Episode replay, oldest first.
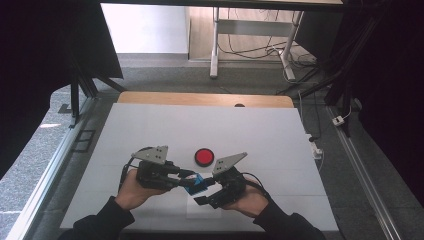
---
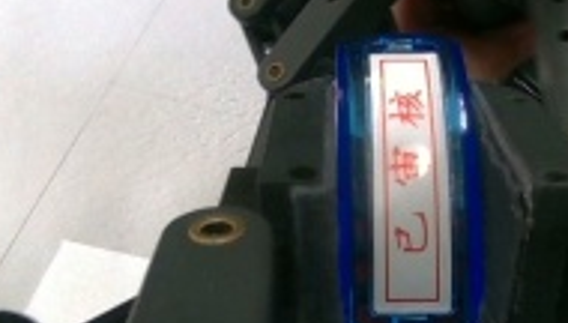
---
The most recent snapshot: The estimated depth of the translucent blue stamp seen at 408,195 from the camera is 9.9 cm.
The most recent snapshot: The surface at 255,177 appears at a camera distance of 9.7 cm.
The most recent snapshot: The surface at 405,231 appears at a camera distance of 9.8 cm.
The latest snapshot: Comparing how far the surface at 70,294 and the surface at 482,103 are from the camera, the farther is the surface at 70,294.
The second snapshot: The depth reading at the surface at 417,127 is 10.2 cm.
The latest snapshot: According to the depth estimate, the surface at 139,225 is 28.3 cm from the camera.
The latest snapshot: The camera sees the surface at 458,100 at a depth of 10.5 cm.
